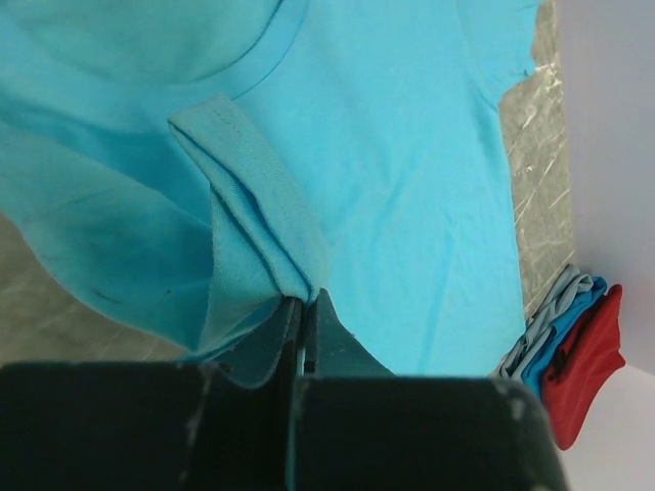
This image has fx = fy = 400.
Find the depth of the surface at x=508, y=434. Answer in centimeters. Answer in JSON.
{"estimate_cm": 3.0}
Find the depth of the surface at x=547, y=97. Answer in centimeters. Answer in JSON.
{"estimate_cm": 45.3}
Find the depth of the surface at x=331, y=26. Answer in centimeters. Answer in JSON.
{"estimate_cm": 24.6}
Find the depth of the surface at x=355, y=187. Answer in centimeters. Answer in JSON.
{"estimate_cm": 30.2}
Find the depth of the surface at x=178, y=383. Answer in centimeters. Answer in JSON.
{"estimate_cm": 3.3}
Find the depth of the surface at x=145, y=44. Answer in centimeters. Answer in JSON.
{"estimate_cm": 18.6}
